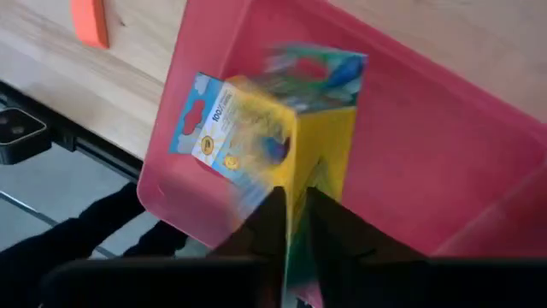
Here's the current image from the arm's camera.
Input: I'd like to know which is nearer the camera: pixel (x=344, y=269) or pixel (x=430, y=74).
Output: Pixel (x=344, y=269), it seems.
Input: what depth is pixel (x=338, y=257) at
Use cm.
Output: It's 7.0 cm away.
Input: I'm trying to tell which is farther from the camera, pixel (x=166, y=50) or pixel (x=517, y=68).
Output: The farther one is pixel (x=166, y=50).
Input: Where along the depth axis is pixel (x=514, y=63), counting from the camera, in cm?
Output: Its depth is about 16.7 cm.
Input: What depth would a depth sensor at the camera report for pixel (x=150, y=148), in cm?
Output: Roughly 19.2 cm.
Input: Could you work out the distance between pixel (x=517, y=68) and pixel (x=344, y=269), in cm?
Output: Roughly 18.3 cm in a straight line.
